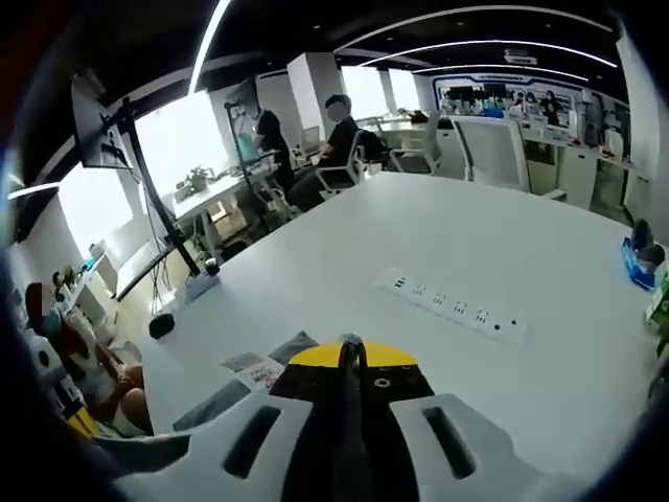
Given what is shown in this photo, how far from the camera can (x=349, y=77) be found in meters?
4.187

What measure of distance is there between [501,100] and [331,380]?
6.122 meters

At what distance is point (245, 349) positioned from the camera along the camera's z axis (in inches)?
13.46

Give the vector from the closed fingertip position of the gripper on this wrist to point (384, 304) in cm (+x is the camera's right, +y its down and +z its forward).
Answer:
(5.5, 5.2, 24.7)

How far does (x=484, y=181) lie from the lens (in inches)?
38.55

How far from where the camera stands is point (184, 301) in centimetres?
47.9

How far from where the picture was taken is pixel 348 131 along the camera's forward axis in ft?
6.217

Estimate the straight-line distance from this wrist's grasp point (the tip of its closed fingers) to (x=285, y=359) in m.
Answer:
0.255

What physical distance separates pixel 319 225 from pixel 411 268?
351mm

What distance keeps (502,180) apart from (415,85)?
20.695 ft

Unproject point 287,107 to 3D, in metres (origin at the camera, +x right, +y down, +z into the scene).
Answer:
(-1.276, -2.984, 4.068)

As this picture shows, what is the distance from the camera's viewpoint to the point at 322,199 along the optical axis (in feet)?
6.886

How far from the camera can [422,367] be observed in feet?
0.852

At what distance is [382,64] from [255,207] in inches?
211.20

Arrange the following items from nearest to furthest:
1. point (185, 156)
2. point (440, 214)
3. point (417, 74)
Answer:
point (440, 214), point (185, 156), point (417, 74)

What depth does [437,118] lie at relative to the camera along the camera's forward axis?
5.428 ft

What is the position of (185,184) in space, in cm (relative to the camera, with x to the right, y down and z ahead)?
(-225.1, -82.6, 242.3)

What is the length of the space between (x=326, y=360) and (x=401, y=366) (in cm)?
3.3

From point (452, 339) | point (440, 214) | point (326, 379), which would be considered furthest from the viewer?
point (440, 214)

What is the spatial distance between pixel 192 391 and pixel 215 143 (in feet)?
14.760

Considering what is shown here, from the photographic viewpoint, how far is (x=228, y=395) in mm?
259

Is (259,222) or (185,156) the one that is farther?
(185,156)

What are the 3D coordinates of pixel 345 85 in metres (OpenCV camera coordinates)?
(-0.020, -3.669, 4.185)

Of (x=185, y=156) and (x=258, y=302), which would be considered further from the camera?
(x=185, y=156)

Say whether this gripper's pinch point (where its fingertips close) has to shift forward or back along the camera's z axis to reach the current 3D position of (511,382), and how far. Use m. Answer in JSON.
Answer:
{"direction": "forward", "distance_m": 0.062}

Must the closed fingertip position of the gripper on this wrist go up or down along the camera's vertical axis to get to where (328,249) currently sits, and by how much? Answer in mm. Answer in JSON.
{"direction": "up", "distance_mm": 41}

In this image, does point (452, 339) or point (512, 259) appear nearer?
point (452, 339)
